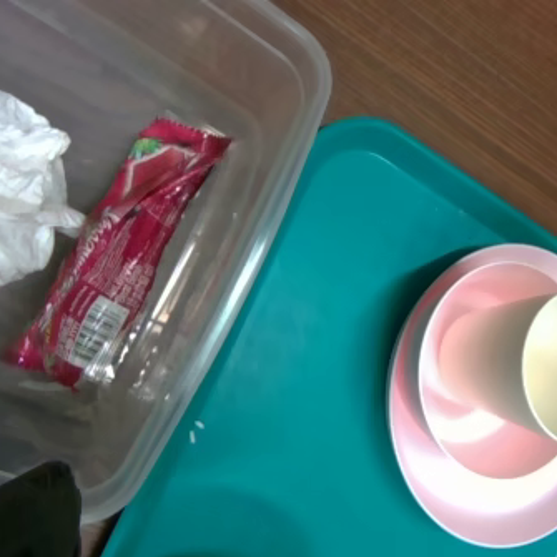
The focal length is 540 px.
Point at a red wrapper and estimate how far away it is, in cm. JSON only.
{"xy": [102, 285], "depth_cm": 24.3}
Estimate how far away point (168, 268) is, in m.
0.265
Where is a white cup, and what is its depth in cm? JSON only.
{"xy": [539, 351], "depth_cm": 26.1}
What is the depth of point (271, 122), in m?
0.220
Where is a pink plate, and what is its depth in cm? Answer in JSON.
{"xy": [494, 512], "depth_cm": 34.2}
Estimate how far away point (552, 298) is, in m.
0.253
